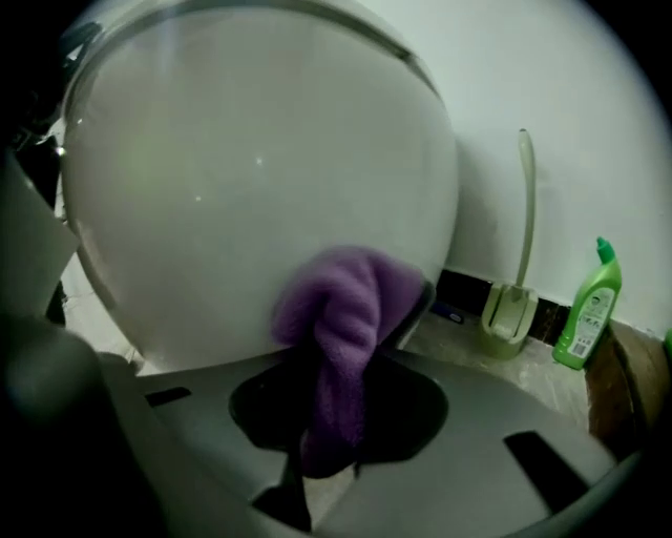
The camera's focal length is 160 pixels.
spatial distance the purple cloth at pixel (352, 294) to the point at (380, 272) (centimeters):
2.5
